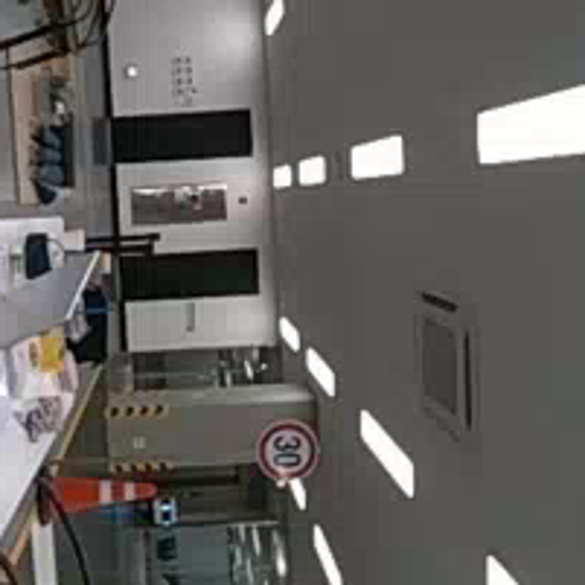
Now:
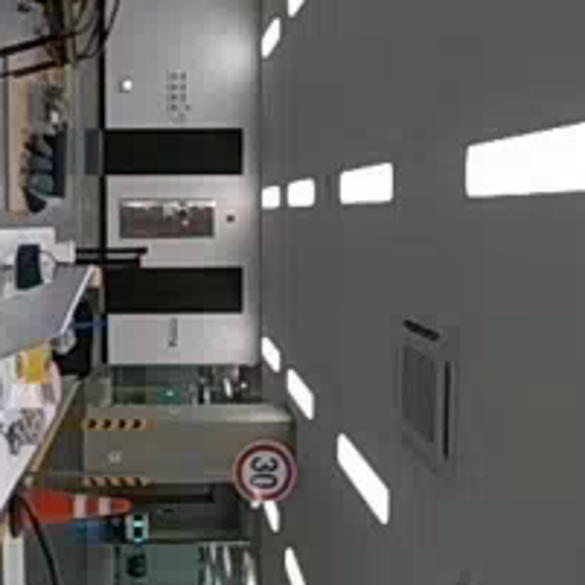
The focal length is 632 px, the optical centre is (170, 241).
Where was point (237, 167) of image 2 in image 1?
[246, 148]
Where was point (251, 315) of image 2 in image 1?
[268, 297]
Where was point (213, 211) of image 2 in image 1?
[225, 193]
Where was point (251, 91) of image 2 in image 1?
[257, 71]
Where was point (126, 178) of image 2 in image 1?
[136, 166]
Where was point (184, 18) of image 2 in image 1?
[186, 1]
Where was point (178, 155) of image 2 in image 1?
[187, 140]
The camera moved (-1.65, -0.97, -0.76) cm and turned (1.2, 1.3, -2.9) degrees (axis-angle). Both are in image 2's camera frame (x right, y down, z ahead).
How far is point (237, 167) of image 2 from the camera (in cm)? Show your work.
Same point in image 1: (246, 148)
Lens distortion: small
Without the rotation = (246, 148) rotated by (-1.2, -1.3, 2.9) degrees = (236, 165)
Parallax in y = 165 − 167 = -2 px, too small to triangulate
Estimated depth ≈ 799.2 cm
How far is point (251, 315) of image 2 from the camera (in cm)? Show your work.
Same point in image 1: (268, 297)
Lens distortion: small
Without the rotation = (268, 297) rotated by (-1.2, -1.3, 2.9) degrees = (250, 315)
Parallax in x = 250 − 251 = -1 px, too small to triangulate
Estimated depth ≈ 817.6 cm
